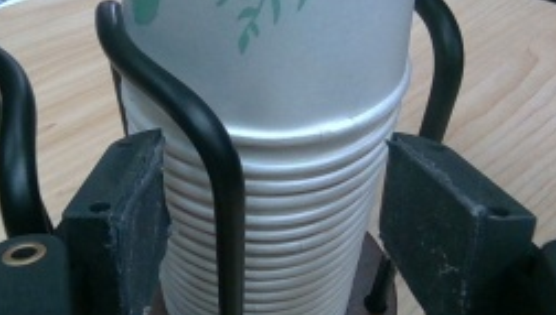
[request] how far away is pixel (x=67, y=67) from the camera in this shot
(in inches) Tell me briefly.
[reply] I'd say 13.0 inches.
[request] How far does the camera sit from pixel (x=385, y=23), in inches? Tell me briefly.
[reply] Roughly 3.9 inches from the viewpoint.
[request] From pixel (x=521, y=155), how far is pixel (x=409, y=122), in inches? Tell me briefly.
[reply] Straight line: 2.4 inches.
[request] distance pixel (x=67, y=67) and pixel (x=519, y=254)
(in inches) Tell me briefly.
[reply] They're about 12.9 inches apart.
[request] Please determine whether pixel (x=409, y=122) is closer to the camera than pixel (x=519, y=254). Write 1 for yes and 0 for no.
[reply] 0
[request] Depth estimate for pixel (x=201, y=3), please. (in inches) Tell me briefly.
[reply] Its depth is about 3.4 inches.
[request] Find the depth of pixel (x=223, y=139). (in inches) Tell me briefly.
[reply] 3.3 inches from the camera.
